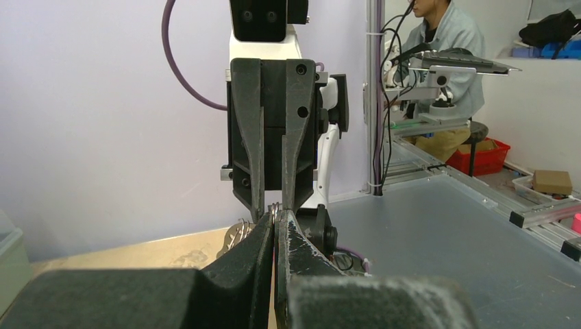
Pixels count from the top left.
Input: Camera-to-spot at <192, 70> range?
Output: 25.4 in, roughly.
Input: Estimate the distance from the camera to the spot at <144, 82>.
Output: 25.0 in or so.
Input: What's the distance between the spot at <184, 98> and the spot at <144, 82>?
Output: ~3.4 in
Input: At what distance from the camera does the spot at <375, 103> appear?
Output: Around 28.7 in.
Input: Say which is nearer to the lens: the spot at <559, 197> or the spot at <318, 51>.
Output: Closer: the spot at <318, 51>
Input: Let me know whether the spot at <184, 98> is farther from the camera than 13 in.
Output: Yes.
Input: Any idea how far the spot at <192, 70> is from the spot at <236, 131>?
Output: roughly 19.5 in
